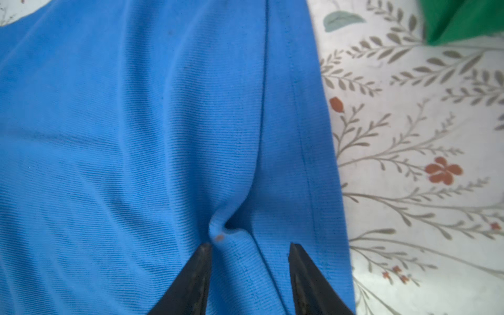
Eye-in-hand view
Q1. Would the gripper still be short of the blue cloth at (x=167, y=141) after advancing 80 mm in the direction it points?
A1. No

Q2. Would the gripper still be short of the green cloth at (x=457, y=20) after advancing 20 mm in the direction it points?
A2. Yes

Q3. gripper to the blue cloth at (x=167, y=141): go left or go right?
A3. Left

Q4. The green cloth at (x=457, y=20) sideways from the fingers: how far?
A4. Right: 98 mm

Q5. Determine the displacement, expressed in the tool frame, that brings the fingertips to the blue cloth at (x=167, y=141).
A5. Left: 55 mm, up: 41 mm, forward: 48 mm

